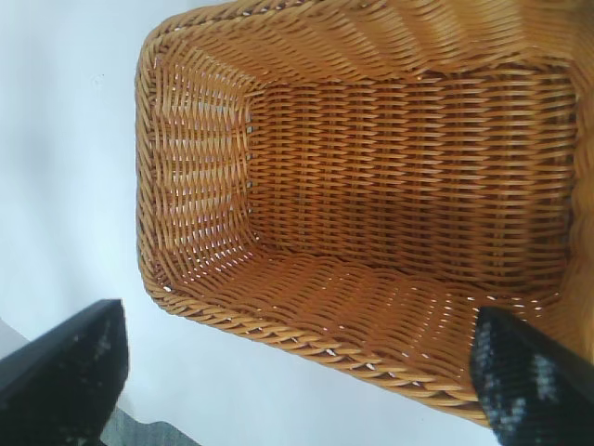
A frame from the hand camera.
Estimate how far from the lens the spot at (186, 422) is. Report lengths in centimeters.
Roughly 46.9 cm from the viewpoint.
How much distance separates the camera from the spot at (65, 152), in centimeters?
About 53.0 cm.
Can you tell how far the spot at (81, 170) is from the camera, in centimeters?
Somewhere near 51.6 cm.
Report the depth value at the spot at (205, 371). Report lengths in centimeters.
About 44.5 cm from the camera.
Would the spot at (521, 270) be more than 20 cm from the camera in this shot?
yes
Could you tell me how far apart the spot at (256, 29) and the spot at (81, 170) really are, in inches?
Close to 13.3 in.
